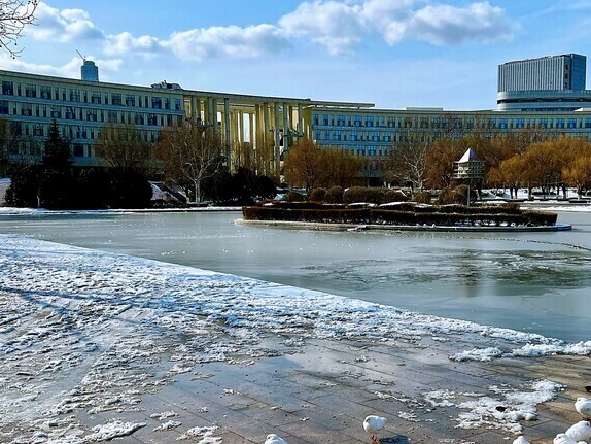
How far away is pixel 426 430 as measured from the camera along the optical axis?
5.25 metres

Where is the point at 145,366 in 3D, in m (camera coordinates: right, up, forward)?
(-1.59, -1.54, 7.34)

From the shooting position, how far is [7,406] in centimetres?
602

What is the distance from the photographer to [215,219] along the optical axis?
144 feet

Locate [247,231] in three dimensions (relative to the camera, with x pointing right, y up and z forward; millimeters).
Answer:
(-2242, -489, 32985)

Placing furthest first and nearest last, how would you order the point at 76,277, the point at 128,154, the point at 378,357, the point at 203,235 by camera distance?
the point at 128,154 > the point at 203,235 > the point at 76,277 > the point at 378,357

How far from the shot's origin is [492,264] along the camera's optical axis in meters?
17.6

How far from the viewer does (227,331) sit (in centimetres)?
902

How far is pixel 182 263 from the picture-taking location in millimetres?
18852

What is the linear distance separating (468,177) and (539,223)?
6404 millimetres

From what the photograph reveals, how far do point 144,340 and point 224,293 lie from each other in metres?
3.45

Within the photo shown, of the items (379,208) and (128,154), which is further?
(128,154)

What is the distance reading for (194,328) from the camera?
30.4 feet

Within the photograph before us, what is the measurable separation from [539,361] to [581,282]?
24.9 ft

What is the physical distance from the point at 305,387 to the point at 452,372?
1546mm

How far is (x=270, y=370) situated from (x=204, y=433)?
1.87m

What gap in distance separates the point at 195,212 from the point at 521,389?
52.0 m

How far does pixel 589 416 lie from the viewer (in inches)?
210

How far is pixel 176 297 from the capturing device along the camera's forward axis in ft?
38.3

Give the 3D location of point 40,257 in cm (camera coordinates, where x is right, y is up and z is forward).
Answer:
(-688, -99, 1915)

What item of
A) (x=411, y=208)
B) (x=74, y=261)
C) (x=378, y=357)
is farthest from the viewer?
(x=411, y=208)

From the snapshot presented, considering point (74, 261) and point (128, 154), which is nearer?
point (74, 261)

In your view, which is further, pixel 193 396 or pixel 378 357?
pixel 378 357
